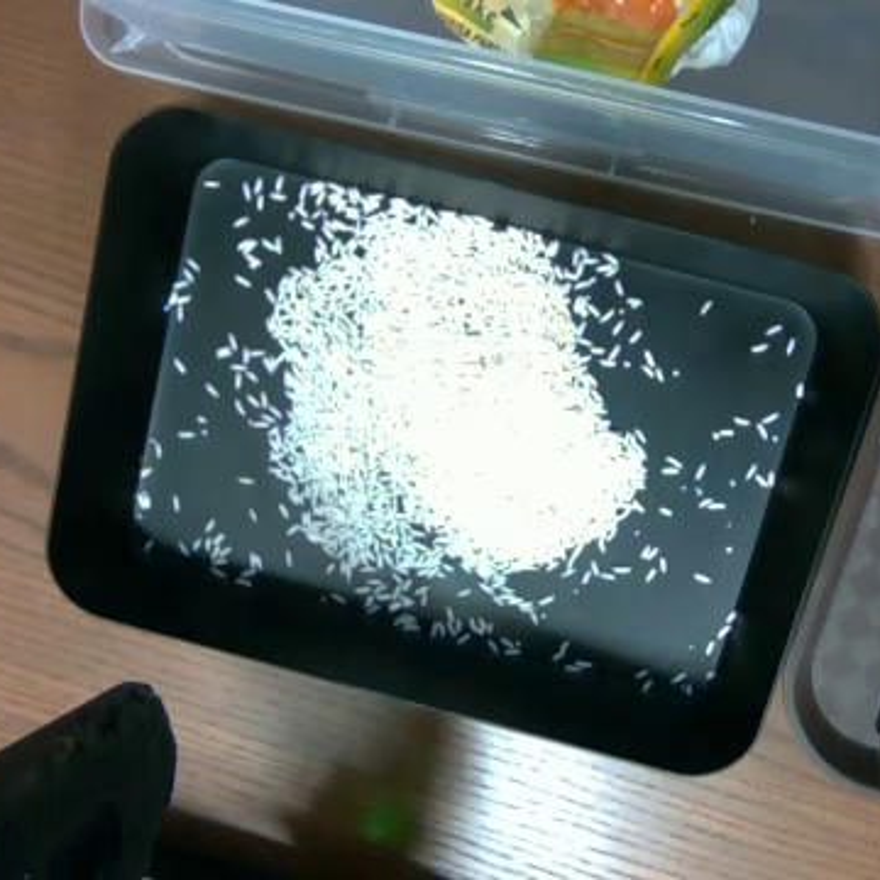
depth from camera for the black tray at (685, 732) around 31.1cm
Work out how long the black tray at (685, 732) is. around 28.3cm
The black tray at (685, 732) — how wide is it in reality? around 19.8cm
